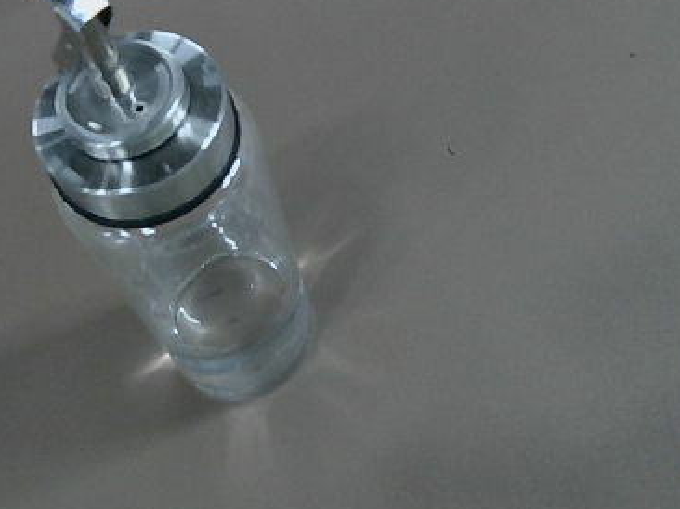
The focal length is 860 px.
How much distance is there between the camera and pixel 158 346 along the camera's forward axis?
35.9 cm

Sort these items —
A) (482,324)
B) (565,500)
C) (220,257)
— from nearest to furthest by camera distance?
(220,257), (565,500), (482,324)

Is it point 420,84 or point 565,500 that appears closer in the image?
point 565,500

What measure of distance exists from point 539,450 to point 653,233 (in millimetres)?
101

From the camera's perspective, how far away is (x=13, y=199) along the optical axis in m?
0.392

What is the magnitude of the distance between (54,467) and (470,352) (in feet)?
0.561

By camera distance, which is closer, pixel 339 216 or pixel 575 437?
pixel 575 437

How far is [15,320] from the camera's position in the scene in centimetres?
36.8

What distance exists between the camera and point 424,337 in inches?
13.86

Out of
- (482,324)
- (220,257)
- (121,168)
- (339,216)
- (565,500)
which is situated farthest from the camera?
(339,216)

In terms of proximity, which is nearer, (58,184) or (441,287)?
(58,184)

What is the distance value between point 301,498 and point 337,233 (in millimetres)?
109

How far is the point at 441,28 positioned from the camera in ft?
1.345

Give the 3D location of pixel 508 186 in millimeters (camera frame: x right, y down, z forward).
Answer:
(72, -29, 375)

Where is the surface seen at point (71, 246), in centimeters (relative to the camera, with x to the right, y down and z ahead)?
(-12.1, -0.3, 38.0)

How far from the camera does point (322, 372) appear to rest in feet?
1.147

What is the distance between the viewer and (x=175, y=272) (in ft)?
0.787

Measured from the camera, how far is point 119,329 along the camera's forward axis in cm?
36.3

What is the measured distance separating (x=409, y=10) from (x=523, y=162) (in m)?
0.098

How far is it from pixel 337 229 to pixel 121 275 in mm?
143

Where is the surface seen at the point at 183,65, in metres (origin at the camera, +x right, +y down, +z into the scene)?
(-0.039, -0.047, 0.211)

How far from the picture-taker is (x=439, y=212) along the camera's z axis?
0.372m

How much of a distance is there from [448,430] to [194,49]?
7.37 inches
